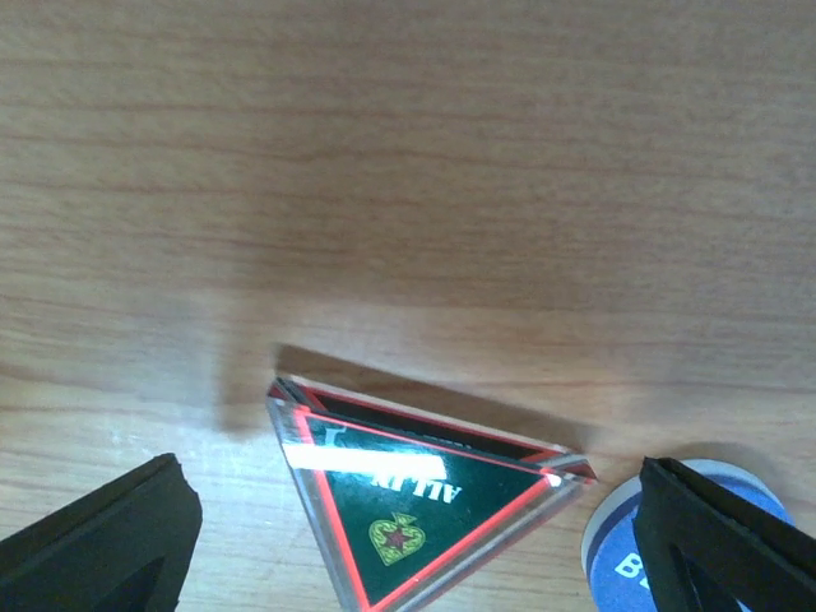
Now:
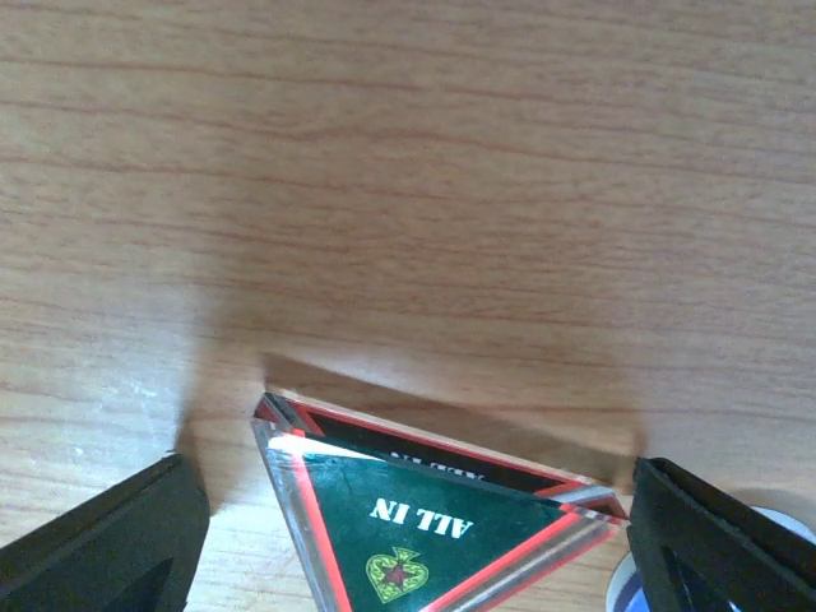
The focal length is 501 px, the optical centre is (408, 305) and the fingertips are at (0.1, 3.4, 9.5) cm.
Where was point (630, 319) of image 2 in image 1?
[589, 302]
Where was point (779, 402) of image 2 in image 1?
[726, 372]
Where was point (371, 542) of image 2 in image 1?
[372, 507]
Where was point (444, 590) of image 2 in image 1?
[439, 552]
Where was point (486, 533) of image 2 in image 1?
[474, 497]
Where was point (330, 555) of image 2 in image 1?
[337, 520]
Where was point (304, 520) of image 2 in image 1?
[313, 490]
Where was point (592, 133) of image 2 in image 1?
[543, 144]
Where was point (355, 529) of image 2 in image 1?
[357, 495]
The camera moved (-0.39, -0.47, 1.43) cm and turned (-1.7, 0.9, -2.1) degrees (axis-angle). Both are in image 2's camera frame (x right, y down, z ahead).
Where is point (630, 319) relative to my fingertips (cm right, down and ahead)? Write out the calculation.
In image 1: (589, 302)
Lens distortion: small
With the camera's turn undone = (589, 302) rotated by (1.7, -0.9, 2.1) degrees = (580, 294)
Parallax in x = 580 - 630 = -50 px
Pixels from centre = 580 - 408 = 172 px
Depth = (focal length · move right - pixels from centre · move ahead) / parallax = (501 · (-0.39) - 172 · 1.43) / (-50) = (-195.39 - 245.96) / (-50) = -441.35 / (-50) = 8.8 cm
Right of the camera = (x - centre x) · depth / focal length = (630 - 408) · 8.8 / 501 = 3.9 cm
Down from the camera = (y - centre y) · depth / focal length = (319 - 305) · 8.8 / 501 = 0.2 cm
From the fingertips = (right, down, depth) - fingertips = (3.9, 0.2, 8.8) - (0.1, 3.4, 9.5) = (3.8, -3.2, -0.7) cm
Is that point where the fingertips would close? no
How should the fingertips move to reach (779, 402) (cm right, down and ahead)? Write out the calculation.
In image 1: (726, 372)
Lens distortion: small
With the camera's turn undone = (726, 372) rotated by (1.7, -0.9, 2.1) degrees = (712, 368)
Parallax in x = 712 - 779 = -67 px
Pixels from centre = 712 - 408 = 304 px
Depth = (focal length · move right - pixels from centre · move ahead) / parallax = (501 · (-0.39) - 304 · 1.43) / (-67) = (-195.39 - 434.72) / (-67) = -630.11 / (-67) = 9.4 cm
Right of the camera = (x - centre x) · depth / focal length = (779 - 408) · 9.4 / 501 = 7.0 cm
Down from the camera = (y - centre y) · depth / focal length = (402 - 305) · 9.4 / 501 = 1.8 cm
From the fingertips = (right, down, depth) - fingertips = (7.0, 1.8, 9.4) - (0.1, 3.4, 9.5) = (6.9, -1.6, -0.1) cm
Is that point where the fingertips would close? no
